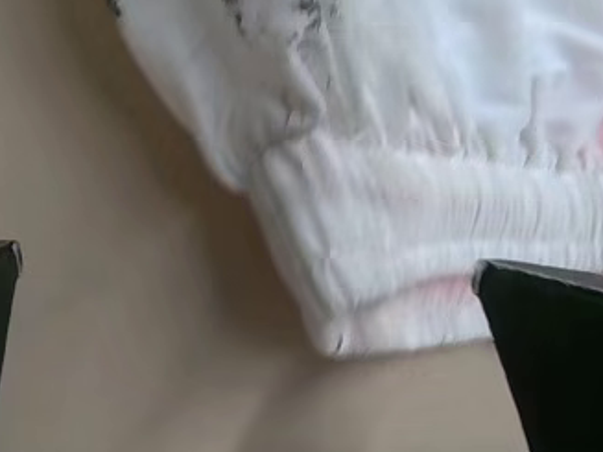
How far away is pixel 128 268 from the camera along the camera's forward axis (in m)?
0.11

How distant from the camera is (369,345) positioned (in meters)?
0.12

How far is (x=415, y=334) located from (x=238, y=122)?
4.5cm

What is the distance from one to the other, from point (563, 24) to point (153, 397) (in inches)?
4.09

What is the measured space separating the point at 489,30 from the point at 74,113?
74 millimetres

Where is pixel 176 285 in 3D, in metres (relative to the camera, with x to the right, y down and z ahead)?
(-0.021, 0.010, 0.120)

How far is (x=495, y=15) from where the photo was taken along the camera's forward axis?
0.14 meters

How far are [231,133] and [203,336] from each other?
0.123ft

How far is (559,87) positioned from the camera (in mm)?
144

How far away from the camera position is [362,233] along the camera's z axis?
0.12 metres

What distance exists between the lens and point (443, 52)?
13.3cm

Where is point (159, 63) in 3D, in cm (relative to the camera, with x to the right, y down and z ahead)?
(-2.0, -2.3, 10.0)

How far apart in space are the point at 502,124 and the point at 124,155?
68 mm

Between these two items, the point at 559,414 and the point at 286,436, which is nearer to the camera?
the point at 559,414

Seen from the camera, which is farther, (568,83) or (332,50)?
(568,83)

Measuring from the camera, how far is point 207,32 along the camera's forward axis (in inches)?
3.88

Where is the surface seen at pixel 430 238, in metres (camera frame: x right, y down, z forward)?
(0.021, 0.002, 0.122)

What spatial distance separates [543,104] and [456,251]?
36 mm

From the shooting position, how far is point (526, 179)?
5.32 inches

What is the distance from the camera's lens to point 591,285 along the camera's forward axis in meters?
0.08
